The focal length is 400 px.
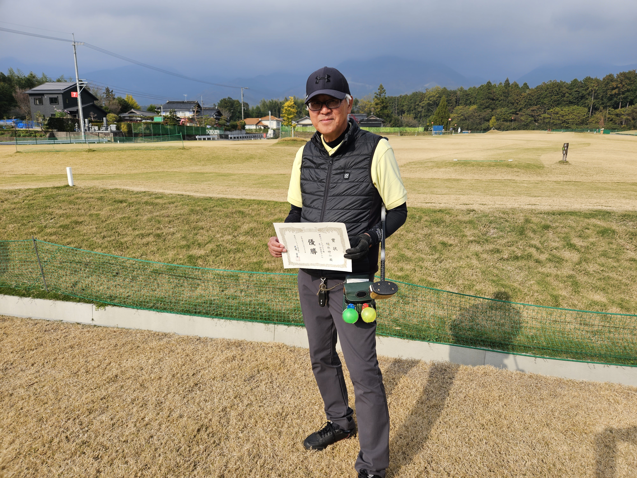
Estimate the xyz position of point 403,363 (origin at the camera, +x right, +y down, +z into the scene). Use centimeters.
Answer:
(86, 125, 402)

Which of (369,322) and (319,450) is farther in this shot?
(319,450)

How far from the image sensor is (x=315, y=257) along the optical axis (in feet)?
7.96

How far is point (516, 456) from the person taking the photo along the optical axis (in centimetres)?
267

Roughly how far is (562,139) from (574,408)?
170 feet

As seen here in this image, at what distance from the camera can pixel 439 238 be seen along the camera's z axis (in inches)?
326

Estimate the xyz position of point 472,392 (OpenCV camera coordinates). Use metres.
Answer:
(1.32, 1.32, 3.44)

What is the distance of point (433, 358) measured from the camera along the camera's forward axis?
4.47 meters

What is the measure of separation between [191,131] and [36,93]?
23003 millimetres

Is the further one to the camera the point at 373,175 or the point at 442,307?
the point at 442,307

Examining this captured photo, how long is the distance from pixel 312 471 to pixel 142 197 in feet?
30.2

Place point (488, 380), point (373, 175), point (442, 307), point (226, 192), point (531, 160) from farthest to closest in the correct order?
point (531, 160) → point (226, 192) → point (442, 307) → point (488, 380) → point (373, 175)

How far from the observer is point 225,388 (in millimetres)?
3424

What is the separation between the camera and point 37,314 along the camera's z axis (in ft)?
16.7

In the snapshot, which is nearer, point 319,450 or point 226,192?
point 319,450

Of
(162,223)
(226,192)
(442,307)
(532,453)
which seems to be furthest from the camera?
(226,192)

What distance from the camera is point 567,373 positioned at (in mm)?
4273

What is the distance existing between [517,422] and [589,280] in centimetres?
537

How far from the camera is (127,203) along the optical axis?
9.76 metres

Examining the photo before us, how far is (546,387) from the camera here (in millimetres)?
3572

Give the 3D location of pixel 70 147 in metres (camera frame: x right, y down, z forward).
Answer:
(-17.88, -6.56, 28.80)

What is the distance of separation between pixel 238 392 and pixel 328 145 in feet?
7.27

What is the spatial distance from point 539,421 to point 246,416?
2.23 m
